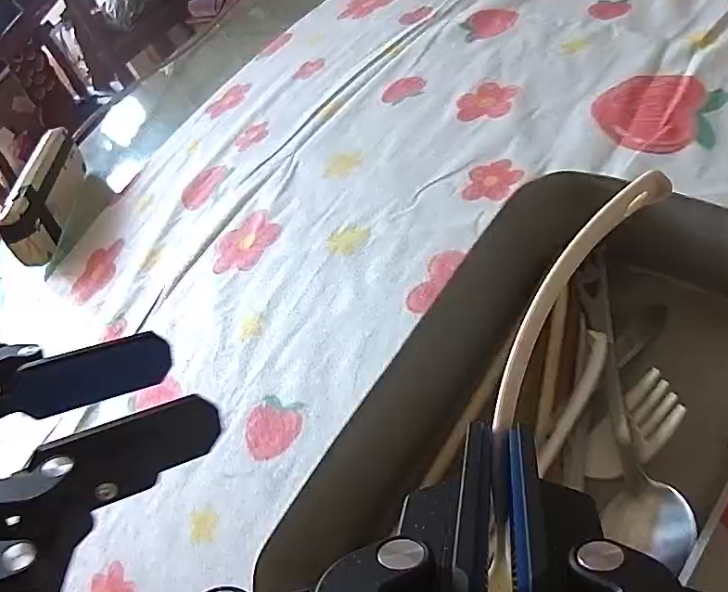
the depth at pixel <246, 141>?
About 480 millimeters from the camera.
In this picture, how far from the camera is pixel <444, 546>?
Maybe 85 millimeters.
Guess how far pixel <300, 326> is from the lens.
Roughly 314 millimeters.
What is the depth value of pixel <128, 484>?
It's 131 millimeters away.
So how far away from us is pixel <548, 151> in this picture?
Its depth is about 310 millimeters.
